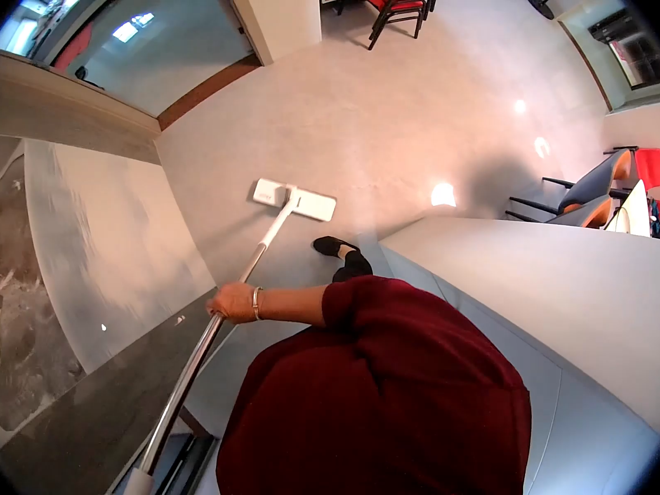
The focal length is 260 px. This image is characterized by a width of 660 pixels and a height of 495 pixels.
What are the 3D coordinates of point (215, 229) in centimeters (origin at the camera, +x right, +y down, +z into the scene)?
(-61.5, -10.1, 128.1)

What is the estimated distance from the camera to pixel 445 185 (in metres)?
1.26

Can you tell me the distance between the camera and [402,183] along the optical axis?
50.16 inches

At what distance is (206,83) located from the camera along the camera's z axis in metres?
1.21

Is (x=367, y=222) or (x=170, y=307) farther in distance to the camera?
(x=367, y=222)

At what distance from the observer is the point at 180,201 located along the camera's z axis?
1266 millimetres

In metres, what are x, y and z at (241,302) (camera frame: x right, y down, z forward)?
(-0.151, 0.095, 0.413)

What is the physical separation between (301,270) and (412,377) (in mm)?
1188

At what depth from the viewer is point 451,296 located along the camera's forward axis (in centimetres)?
51.3

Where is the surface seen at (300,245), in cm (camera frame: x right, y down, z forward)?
(-15.2, -1.0, 129.9)

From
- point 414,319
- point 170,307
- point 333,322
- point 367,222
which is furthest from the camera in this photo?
point 367,222

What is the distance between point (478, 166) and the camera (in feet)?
4.15

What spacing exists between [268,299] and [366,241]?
0.94m

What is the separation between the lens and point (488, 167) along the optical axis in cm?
125.3

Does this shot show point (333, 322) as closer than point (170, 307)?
Yes

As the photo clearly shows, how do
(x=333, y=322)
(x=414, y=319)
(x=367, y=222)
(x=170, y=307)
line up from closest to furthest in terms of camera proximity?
1. (x=414, y=319)
2. (x=333, y=322)
3. (x=170, y=307)
4. (x=367, y=222)

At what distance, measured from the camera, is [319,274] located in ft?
4.46

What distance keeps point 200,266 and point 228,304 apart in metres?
0.95

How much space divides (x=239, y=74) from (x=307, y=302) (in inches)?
57.18

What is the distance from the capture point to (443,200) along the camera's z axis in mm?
1266

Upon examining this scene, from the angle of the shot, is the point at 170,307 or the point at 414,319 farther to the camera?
the point at 170,307

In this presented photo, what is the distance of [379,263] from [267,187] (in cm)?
69.4

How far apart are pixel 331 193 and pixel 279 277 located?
52.0cm
